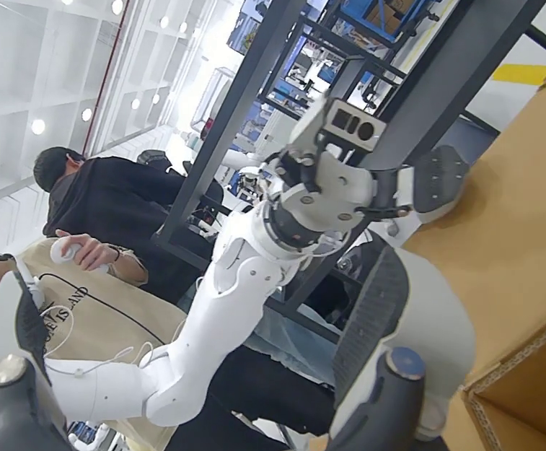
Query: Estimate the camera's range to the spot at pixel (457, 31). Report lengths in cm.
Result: About 76.4 cm.
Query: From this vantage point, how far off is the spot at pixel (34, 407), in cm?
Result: About 6.4 cm.
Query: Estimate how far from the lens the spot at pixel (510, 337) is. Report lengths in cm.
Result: About 23.0 cm.
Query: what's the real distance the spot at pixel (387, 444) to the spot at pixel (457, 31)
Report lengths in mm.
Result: About 893 mm.
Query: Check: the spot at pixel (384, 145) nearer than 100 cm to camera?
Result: Yes.
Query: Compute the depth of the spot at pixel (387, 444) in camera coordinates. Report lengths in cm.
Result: About 6.5 cm.
